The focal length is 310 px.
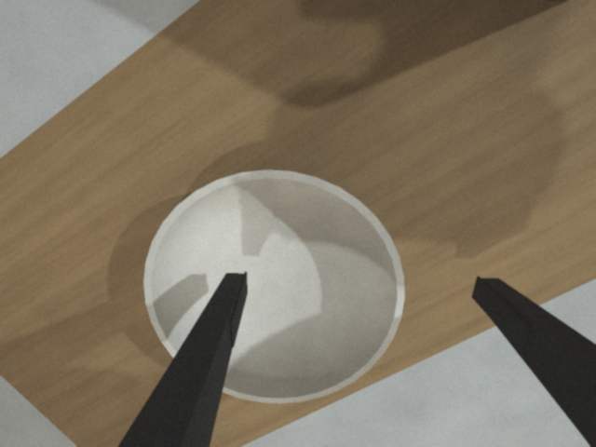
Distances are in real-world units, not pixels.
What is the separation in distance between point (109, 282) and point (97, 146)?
0.07 metres

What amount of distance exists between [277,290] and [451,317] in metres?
0.09

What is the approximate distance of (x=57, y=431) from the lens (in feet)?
0.63

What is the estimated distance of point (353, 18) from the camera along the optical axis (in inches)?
4.91

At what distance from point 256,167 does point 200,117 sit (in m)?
0.03

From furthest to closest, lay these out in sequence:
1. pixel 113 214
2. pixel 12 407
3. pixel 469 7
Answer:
pixel 12 407 → pixel 113 214 → pixel 469 7

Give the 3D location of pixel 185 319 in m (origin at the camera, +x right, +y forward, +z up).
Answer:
(-0.052, 0.146, -0.045)

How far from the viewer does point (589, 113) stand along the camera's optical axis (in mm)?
133

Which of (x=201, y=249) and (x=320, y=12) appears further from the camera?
(x=201, y=249)

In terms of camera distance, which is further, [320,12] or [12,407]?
[12,407]

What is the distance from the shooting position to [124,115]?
13.7 cm

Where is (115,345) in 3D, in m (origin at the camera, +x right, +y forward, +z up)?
(-0.100, 0.172, -0.067)

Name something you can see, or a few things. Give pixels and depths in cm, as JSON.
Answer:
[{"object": "bowl", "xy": [294, 277], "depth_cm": 15.3}]

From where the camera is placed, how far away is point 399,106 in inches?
5.27

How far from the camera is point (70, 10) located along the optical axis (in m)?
0.13

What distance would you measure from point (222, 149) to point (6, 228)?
0.378ft

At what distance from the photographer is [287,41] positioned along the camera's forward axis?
128mm

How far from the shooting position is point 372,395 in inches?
7.08
